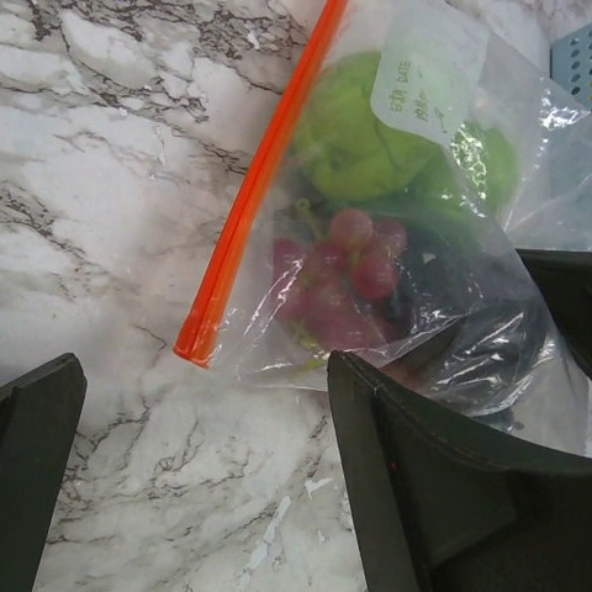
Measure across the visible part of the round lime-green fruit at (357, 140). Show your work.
Actual size ≈ 6.1 cm
Edges: (319, 77), (390, 193)
Size in pixels = sqrt((390 - 319)^2 + (193 - 77)^2) = 136 px
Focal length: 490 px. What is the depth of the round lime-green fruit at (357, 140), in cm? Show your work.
Distance from the camera = focal length * actual size / size in pixels = 490 * 6.1 / 136 = 22.0 cm
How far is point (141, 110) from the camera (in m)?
0.196
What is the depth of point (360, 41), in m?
0.217
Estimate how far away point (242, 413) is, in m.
0.214
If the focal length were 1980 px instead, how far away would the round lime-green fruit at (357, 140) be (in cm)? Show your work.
Distance from the camera = focal length * actual size / size in pixels = 1980 * 6.1 / 136 = 88.8 cm
